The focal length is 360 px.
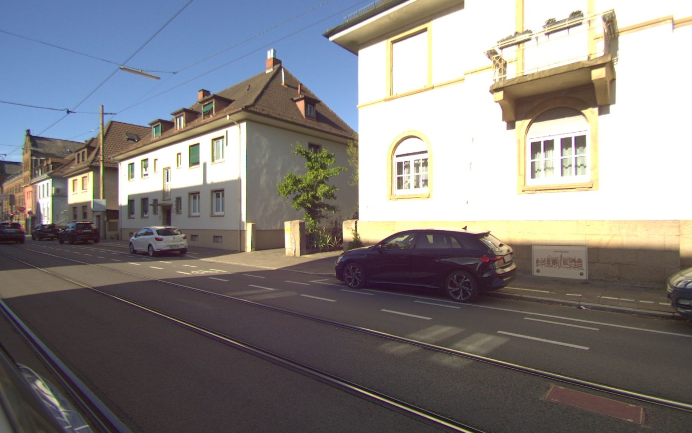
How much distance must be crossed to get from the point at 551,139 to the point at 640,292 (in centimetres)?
398

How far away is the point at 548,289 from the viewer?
840cm

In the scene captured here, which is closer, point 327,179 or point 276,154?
point 327,179

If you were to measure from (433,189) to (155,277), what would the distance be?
345 inches

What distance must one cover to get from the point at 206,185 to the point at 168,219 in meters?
5.82

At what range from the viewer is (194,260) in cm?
1704

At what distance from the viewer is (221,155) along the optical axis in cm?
2041

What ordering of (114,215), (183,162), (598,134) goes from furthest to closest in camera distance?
1. (114,215)
2. (183,162)
3. (598,134)

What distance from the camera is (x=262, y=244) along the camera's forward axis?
19.2 meters

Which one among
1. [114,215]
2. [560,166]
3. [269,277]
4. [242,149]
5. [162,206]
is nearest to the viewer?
[560,166]

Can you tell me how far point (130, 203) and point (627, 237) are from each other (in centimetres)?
3147

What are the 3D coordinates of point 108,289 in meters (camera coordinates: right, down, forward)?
(-5.69, 1.70, 8.59)

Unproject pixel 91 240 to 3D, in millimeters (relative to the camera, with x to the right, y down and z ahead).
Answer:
(-19137, 1782, 26960)

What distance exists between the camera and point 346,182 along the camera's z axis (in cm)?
2450

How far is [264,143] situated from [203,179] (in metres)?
4.73

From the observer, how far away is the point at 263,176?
19241 millimetres

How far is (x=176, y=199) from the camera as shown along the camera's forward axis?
76.8 ft

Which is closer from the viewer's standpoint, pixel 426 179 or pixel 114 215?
pixel 426 179

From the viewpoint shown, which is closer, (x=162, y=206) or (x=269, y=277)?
(x=269, y=277)

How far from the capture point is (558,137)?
9344 millimetres

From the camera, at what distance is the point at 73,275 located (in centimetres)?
1075

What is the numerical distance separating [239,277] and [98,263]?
8055 millimetres

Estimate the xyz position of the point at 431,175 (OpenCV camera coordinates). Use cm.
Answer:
(275, -130, 1177)
